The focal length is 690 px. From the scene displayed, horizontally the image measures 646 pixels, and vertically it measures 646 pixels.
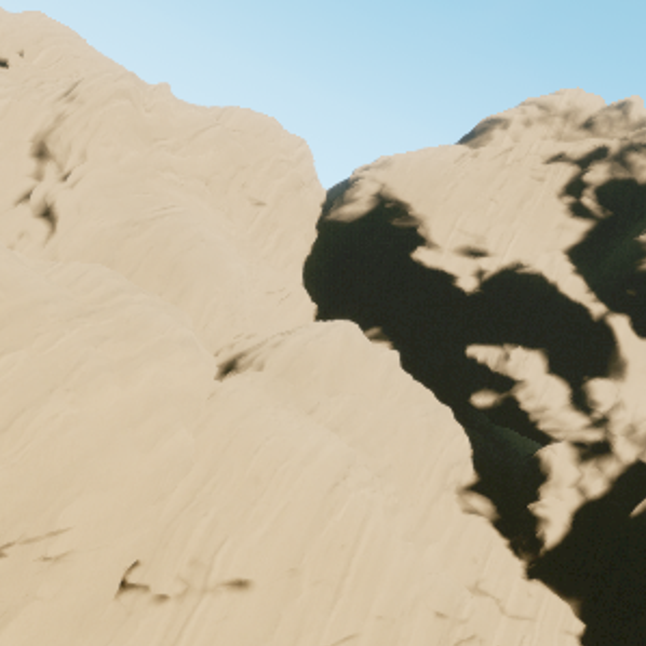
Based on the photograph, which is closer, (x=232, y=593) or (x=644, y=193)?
(x=232, y=593)

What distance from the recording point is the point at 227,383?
104 feet

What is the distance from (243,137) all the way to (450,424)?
2604 cm

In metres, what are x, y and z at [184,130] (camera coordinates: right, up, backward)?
(-9.25, 13.12, -46.77)

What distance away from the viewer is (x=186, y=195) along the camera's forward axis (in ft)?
138

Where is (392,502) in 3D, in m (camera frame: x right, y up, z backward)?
(3.38, -8.47, -33.25)

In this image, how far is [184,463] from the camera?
81.0 feet

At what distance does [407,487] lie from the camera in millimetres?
36483

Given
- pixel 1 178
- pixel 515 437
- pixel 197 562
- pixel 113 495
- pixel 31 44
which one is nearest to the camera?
pixel 113 495

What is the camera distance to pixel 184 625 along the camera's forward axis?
24.6 metres

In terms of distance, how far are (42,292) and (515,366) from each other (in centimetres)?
2799

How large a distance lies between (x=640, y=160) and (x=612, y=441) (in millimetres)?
22674

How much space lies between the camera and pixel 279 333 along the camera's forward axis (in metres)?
40.8

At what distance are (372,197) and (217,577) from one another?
109ft

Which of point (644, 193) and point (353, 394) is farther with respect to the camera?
point (644, 193)

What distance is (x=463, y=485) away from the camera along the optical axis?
3984 centimetres

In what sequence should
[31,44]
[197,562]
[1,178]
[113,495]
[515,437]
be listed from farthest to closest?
1. [31,44]
2. [515,437]
3. [1,178]
4. [197,562]
5. [113,495]

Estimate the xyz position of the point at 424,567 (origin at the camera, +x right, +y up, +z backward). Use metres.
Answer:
(5.03, -11.80, -34.00)

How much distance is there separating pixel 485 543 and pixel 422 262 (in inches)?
780

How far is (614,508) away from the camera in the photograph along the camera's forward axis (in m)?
36.0

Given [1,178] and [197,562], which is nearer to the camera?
[197,562]

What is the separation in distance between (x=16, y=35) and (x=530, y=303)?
40.6 metres

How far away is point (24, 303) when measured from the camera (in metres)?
24.7
